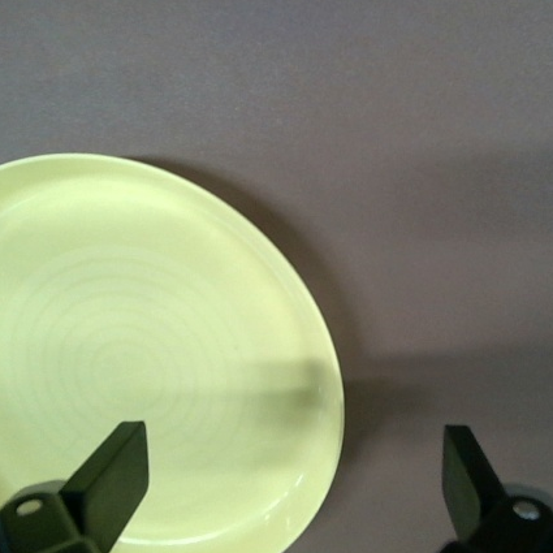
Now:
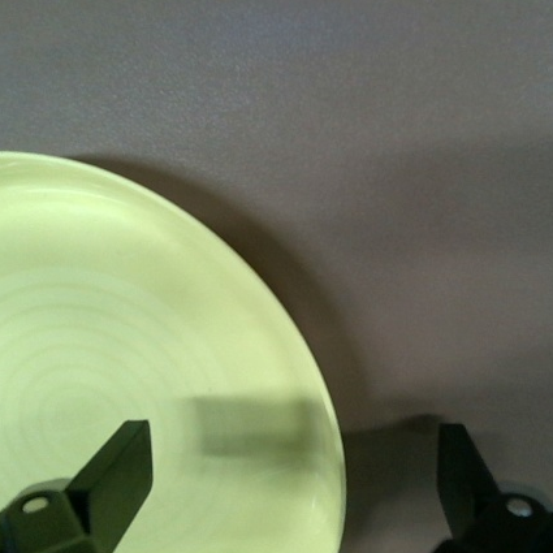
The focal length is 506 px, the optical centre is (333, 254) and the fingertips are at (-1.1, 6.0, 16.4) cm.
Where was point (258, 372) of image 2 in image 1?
[277, 336]
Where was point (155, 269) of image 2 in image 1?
[196, 249]
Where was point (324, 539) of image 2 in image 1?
[322, 473]
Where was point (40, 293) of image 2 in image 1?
[98, 265]
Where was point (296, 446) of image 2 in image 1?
[304, 398]
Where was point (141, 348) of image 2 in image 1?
[181, 313]
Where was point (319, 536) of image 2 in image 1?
[318, 471]
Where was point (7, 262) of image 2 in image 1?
[71, 239]
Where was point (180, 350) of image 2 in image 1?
[213, 315]
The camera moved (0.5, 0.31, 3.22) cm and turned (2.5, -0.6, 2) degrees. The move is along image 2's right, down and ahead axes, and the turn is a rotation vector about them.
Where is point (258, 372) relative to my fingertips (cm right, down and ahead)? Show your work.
Same point in image 1: (277, 336)
Lens distortion: small
Corrected for the turn = (277, 336) rotated by (-2.5, 0.6, -2) degrees = (285, 361)
Parallax in x = 285 − 258 = 27 px
Pixels from centre = 285 − 333 = -48 px
Depth = (focal length × move right − pixels from centre × move ahead) / parallax = (506 × 0.5 − (-48) × 3.22) / 27 = (253 − (-154.56)) / 27 = 407.56 / 27 = 15.1 cm
Right of the camera = (x − centre x) × depth / focal length = (258 − 333) × 15.1 / 506 = -2.2 cm
Down from the camera = (y − centre y) × depth / focal length = (372 − 254) × 15.1 / 506 = 3.5 cm
Offset = (right, down, depth) − fingertips = (-2.2, 3.5, 15.1) − (-1.1, 6.0, 16.4) = (-1.1, -2.5, -1.3) cm
If I closed now, would that point be between the fingertips? no
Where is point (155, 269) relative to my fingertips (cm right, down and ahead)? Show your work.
Same point in image 1: (196, 249)
Lens distortion: small
Corrected for the turn = (196, 249) rotated by (-2.5, 0.6, -2) degrees = (202, 276)
Parallax in x = 202 − 155 = 47 px
Pixels from centre = 202 − 333 = -131 px
Depth = (focal length × move right − pixels from centre × move ahead) / parallax = (506 × 0.5 − (-131) × 3.22) / 47 = (253 − (-421.82)) / 47 = 674.82 / 47 = 14.4 cm
Right of the camera = (x − centre x) × depth / focal length = (155 − 333) × 14.4 / 506 = -5.1 cm
Down from the camera = (y − centre y) × depth / focal length = (269 − 254) × 14.4 / 506 = 0.4 cm
Offset = (right, down, depth) − fingertips = (-5.1, 0.4, 14.4) − (-1.1, 6.0, 16.4) = (-4.0, -5.6, -2.0) cm
If I closed now, would that point be between the fingertips? no
